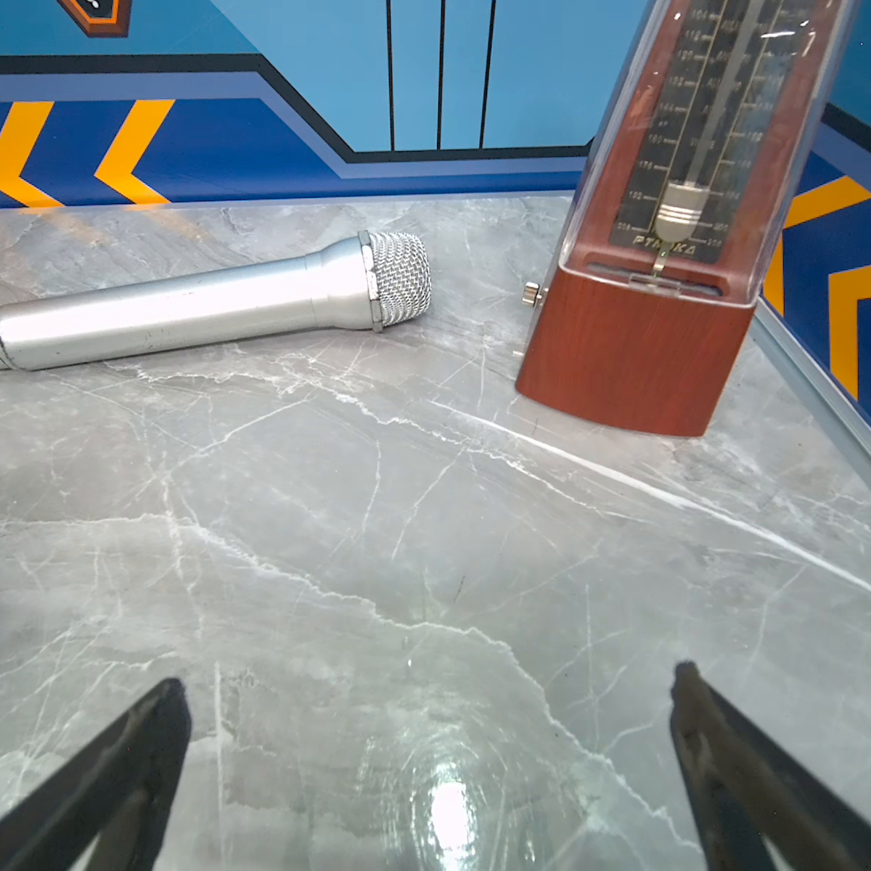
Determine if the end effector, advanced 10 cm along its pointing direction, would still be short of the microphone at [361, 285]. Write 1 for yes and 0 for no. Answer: 1
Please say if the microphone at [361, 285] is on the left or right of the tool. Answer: left
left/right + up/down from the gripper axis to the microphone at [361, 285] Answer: left: 3.8 cm, up: 3.6 cm
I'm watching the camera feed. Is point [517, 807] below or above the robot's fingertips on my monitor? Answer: below
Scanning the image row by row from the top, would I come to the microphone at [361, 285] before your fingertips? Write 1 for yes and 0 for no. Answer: 1
